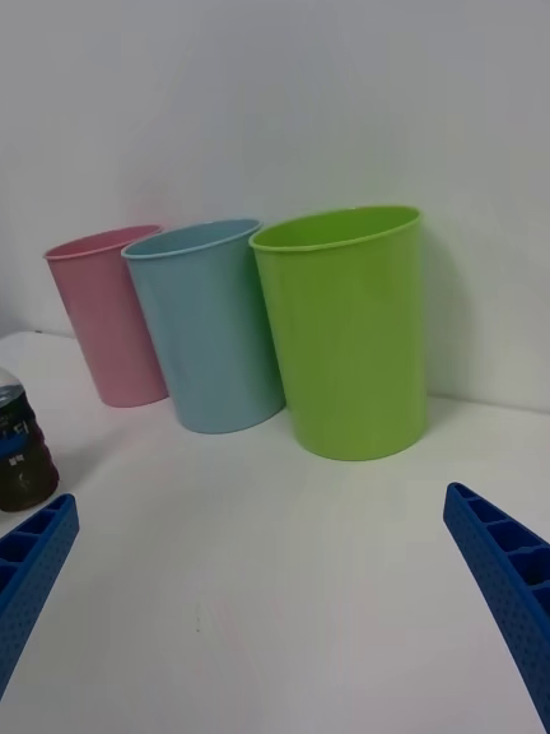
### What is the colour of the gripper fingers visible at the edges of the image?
Dark blue

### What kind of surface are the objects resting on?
The objects are resting on a smooth, plain white surface.

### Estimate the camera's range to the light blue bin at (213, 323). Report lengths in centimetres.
53 centimeters

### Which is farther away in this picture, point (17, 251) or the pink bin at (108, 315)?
point (17, 251)

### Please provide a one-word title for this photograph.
Bins

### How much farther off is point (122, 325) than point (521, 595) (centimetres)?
54 centimeters

